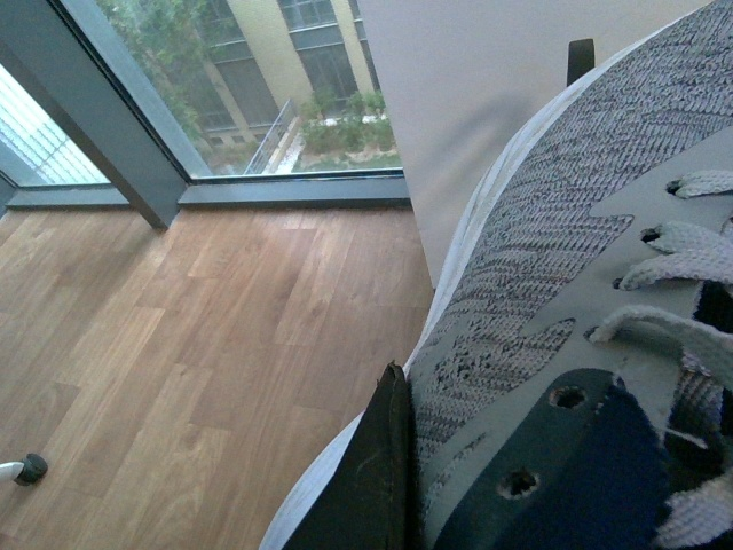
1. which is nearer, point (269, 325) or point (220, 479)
Point (220, 479)
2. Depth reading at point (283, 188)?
Approximately 1354mm
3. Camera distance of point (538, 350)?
Approximately 81mm
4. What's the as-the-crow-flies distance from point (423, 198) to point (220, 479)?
Approximately 646mm
